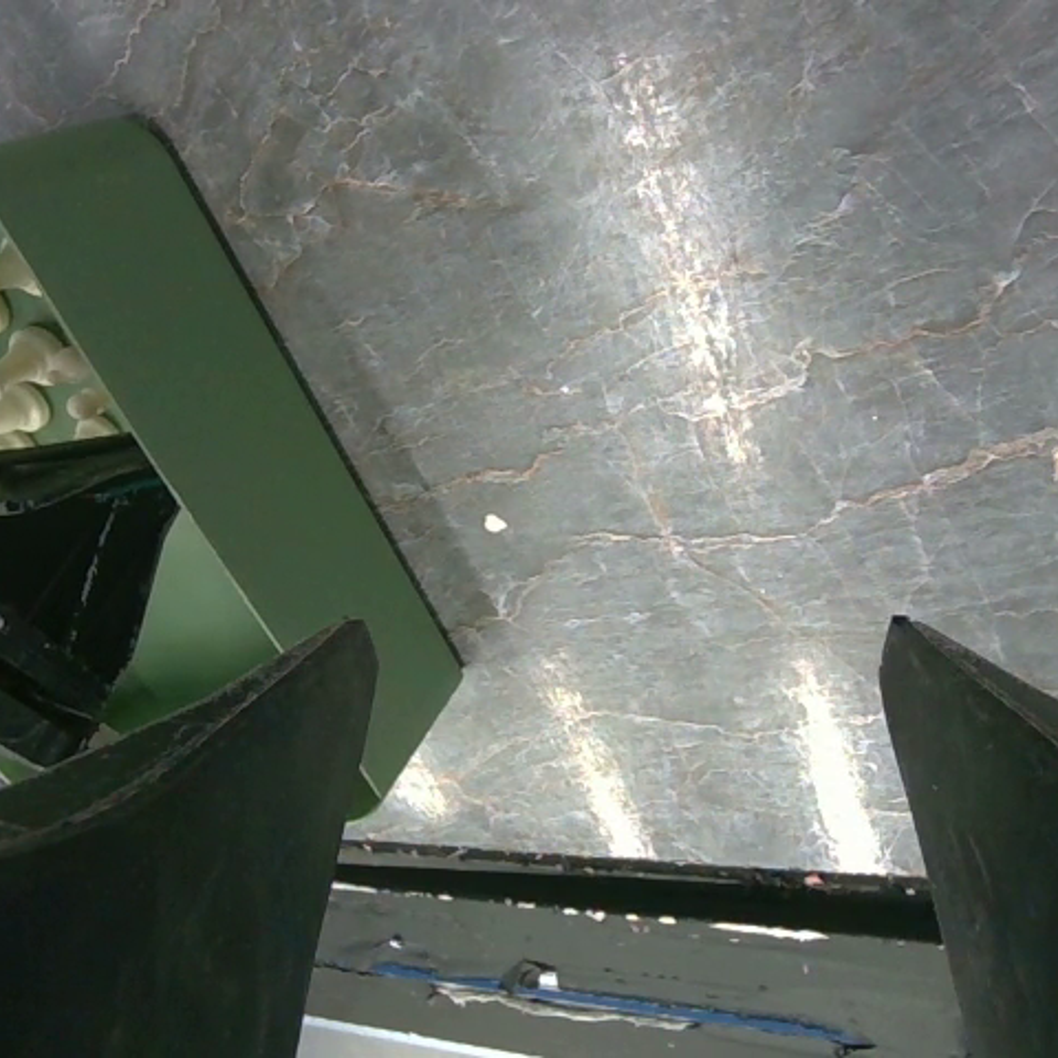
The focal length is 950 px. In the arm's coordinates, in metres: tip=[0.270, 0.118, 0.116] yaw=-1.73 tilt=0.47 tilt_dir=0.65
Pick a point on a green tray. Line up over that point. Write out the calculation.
Green tray: at (281, 563)
Spot straight below the gripper: (776, 379)
Error right in the image ≈ -0.126 m
Error up in the image ≈ -0.054 m
Image right, in the arm's axes = (cos(yaw), sin(yaw)) = (cos(-1.73), sin(-1.73)) = (-0.159, -0.987)
Image up, in the arm's axes = (-sin(yaw), cos(yaw)) = (0.987, -0.159)
Move = error right × image right + error up × image up = -0.126 × (-0.159, -0.987) + (-0.054) × (0.987, -0.159) = (-0.033, 0.133) m
Goal = tip + move = (0.270, 0.118) + (-0.033, 0.133) = (0.237, 0.251) m
Distance to move = √((-0.033)² + 0.133²) = 0.137 m
Lined up to begin with (within 0.02 m)? 0.137 ≥ 0.02, so no
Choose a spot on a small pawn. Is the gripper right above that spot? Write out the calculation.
Small pawn: at (14, 413)
Spot straight below the gripper: (776, 379)
Error right in the image ≈ -0.254 m
Error up in the image ≈ -0.040 m
Image right, in the arm's axes = (cos(yaw), sin(yaw)) = (cos(-1.73), sin(-1.73)) = (-0.159, -0.987)
Image up, in the arm's axes = (-sin(yaw), cos(yaw)) = (0.987, -0.159)
Move = error right × image right + error up × image up = -0.254 × (-0.159, -0.987) + (-0.040) × (0.987, -0.159) = (0.001, 0.257) m
Goal = tip + move = (0.270, 0.118) + (0.001, 0.257) = (0.271, 0.375) m
Distance to move = √(0.001² + 0.257²) = 0.257 m
Lined up (within 0.02 m)? 0.257 ≥ 0.02, so no
